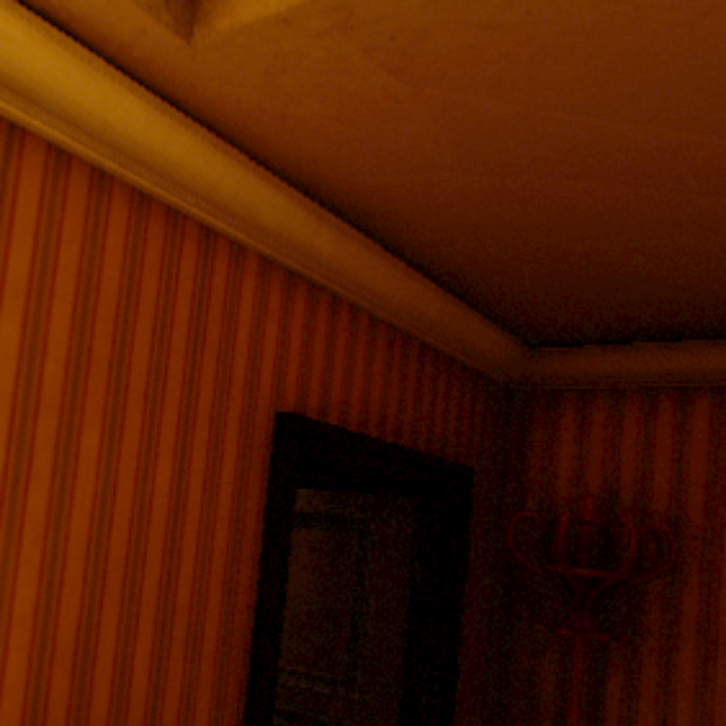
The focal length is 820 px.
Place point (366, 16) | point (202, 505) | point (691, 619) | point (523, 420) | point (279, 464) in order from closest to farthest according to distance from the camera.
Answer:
point (366, 16)
point (202, 505)
point (279, 464)
point (691, 619)
point (523, 420)

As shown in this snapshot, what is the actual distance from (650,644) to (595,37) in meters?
3.30

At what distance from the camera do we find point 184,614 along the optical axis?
253 cm

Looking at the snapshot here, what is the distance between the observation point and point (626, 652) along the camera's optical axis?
4464mm

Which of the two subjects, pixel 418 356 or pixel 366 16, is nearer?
pixel 366 16

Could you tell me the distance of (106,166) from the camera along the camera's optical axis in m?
2.28

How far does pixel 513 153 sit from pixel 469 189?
11.0 inches

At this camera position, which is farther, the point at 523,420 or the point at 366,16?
the point at 523,420

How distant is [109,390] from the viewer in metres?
2.29

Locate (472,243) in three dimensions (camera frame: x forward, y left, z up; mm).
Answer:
(3432, -386, 447)

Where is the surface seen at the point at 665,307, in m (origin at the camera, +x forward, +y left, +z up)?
(4.13, -1.31, 0.22)

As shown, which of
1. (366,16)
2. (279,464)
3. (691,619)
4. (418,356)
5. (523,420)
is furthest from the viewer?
(523,420)

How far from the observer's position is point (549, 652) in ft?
15.2

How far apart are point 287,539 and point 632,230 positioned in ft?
5.39

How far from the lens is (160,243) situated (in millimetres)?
2512

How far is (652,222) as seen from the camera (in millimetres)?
3169

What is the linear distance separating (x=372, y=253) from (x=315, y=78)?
1.19 metres

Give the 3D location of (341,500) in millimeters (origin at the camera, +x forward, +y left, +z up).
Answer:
(4319, 140, -731)

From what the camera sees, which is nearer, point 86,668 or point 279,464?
point 86,668

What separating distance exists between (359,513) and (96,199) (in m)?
2.45

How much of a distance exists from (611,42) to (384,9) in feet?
1.74

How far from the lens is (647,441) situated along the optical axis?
468cm

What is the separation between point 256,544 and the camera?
2.88 metres
